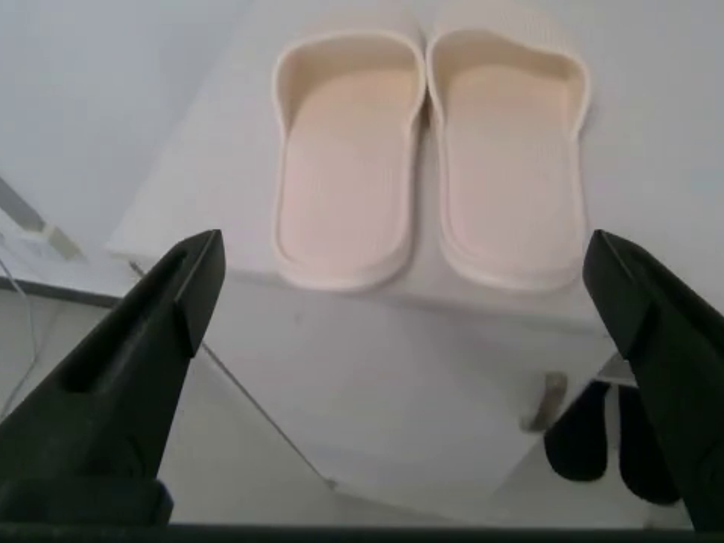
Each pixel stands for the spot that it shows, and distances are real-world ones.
| line length point (186, 475) to point (227, 462) | 76 millimetres. |
| farthest of point (570, 240) and point (195, 418) | Point (195, 418). |
| spatial distance point (570, 240) to point (195, 418) | 844 millimetres. |
| measured distance point (210, 493) to point (379, 512) | 298 millimetres. |
| sensor-to-point (379, 512) distance | 801 millimetres. |
